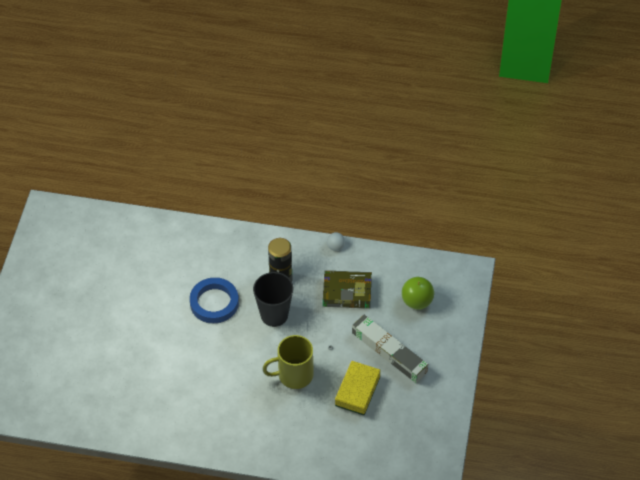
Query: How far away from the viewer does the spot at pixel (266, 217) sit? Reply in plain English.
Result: It's roughly 485 centimetres from the lens.
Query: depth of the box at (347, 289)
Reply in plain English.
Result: Looks like 379 centimetres.
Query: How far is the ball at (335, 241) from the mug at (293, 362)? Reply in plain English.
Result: About 32 centimetres.
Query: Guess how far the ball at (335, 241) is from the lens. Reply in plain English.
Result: Maybe 386 centimetres.
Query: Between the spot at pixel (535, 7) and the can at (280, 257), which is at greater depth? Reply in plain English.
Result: The spot at pixel (535, 7) is deeper.
